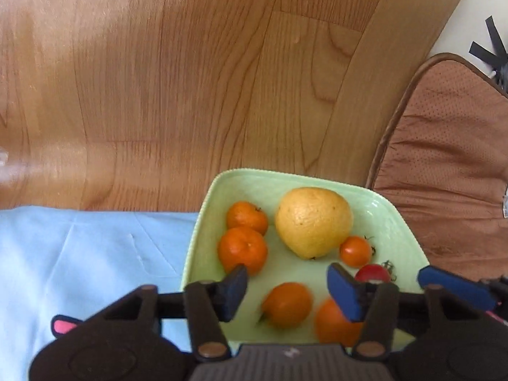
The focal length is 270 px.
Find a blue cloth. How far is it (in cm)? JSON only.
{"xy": [87, 248], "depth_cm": 17.5}
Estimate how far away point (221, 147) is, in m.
0.264
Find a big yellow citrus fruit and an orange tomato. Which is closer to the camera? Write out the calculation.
Big yellow citrus fruit: at (314, 223), depth ≈ 19.9 cm
Orange tomato: at (355, 251), depth ≈ 22.0 cm
Compare the depths: 19.9 < 22.0
Answer: big yellow citrus fruit
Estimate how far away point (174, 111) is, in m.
0.222
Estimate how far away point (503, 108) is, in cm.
28.1
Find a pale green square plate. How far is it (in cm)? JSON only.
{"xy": [389, 219], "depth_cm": 24.1}
